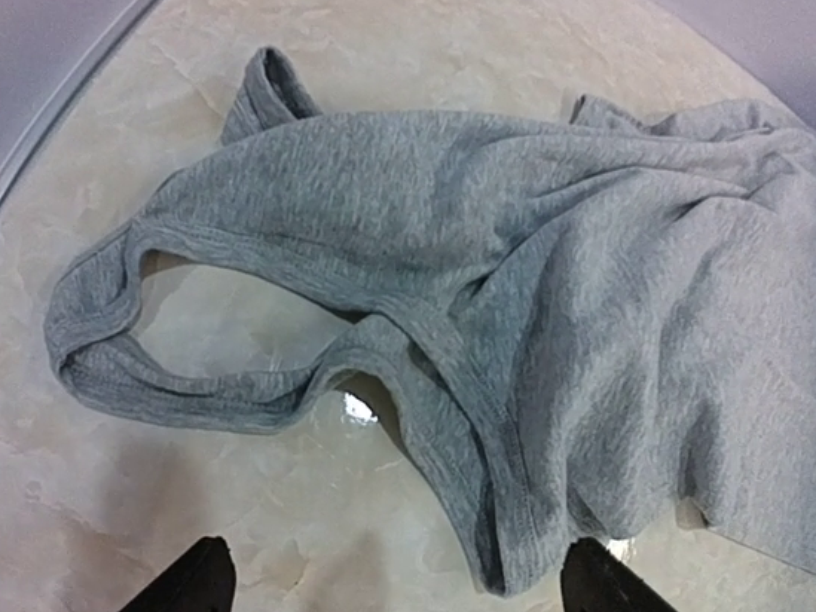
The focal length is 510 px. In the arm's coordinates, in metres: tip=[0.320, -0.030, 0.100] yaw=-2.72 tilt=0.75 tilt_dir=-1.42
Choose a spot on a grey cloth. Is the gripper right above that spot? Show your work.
Grey cloth: at (616, 309)
Going straight down, the gripper lands at: (335, 513)
Error right in the image ≈ 0.102 m
Error up in the image ≈ 0.078 m
Image right, in the arm's axes = (cos(yaw), sin(yaw)) = (cos(-2.72), sin(-2.72)) = (-0.912, -0.409)
Image up, in the arm's axes = (-sin(yaw), cos(yaw)) = (0.409, -0.912)
Move = error right × image right + error up × image up = 0.102 × (-0.912, -0.409) + 0.078 × (0.409, -0.912) = (-0.061, -0.113) m
Goal = tip + move = (0.320, -0.030) + (-0.061, -0.113) = (0.259, -0.143) m
Length of the move = √((-0.061)² + (-0.113)²) = 0.128 m
Lined up (within 0.02 m)? 0.128 ≥ 0.02, so no
